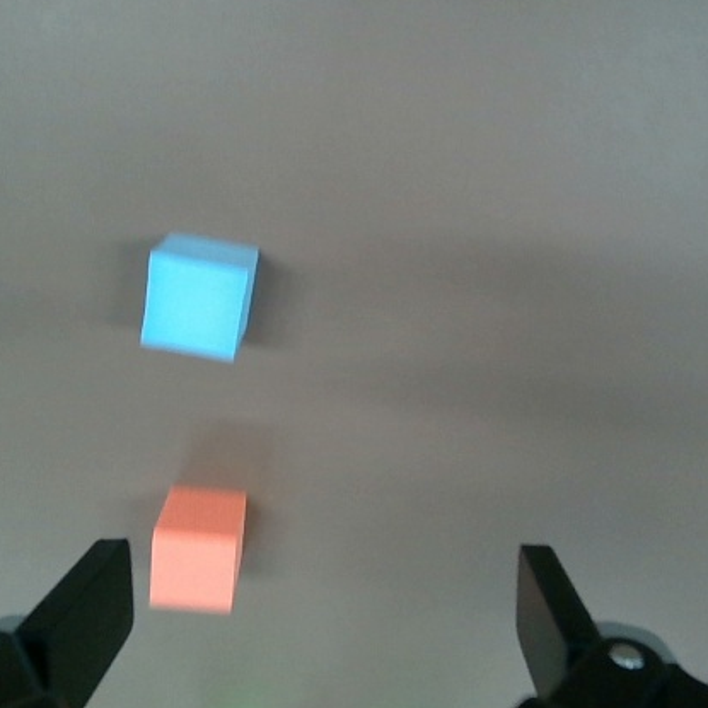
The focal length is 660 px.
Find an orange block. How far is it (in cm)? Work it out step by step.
Position in the image: (198, 548)
Opposite edges: (191, 609), (202, 488)
Apparent size = sqrt((202 - 191)**2 + (609 - 488)**2) = 121 px
Physical size ~ 8.9 cm
Depth = focal length * physical size / apparent size = 660 * 8.9 / 121 = 48.5 cm
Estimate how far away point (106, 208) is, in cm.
45.1
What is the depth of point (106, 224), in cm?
45.4
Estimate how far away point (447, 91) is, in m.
0.441
